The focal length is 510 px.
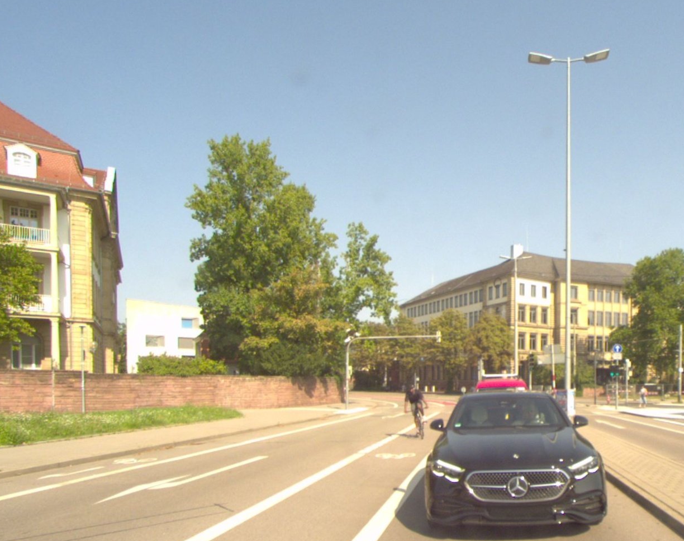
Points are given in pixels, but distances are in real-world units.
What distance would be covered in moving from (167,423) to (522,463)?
735 inches

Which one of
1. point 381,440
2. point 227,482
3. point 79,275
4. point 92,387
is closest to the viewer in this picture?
point 227,482

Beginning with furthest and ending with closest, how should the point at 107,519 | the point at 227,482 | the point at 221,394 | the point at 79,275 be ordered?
the point at 79,275 → the point at 221,394 → the point at 227,482 → the point at 107,519

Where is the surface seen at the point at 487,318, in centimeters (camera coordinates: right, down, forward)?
(2176, 652, 7447)

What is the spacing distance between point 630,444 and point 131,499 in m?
11.3

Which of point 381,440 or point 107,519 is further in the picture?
point 381,440

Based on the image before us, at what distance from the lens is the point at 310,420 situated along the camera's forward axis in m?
26.2

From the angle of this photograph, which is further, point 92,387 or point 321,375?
point 321,375

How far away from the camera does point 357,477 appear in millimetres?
9323

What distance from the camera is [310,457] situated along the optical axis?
1240 centimetres

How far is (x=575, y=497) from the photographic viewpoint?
4.31 meters

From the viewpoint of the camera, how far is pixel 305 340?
1589 inches

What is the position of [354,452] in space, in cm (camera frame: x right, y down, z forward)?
(31, 466, 1304)

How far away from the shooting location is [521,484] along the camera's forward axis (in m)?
4.25

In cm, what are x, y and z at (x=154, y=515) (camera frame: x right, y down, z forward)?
(-253, 336, 729)

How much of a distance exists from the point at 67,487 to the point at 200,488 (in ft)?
8.80

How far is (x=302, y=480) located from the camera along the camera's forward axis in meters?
9.30

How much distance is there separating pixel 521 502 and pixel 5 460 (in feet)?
42.6

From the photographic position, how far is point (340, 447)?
1438cm

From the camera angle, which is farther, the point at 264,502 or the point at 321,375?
the point at 321,375

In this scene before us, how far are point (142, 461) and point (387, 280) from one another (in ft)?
108

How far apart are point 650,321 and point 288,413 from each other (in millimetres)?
53228

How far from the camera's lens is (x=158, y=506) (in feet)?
25.9
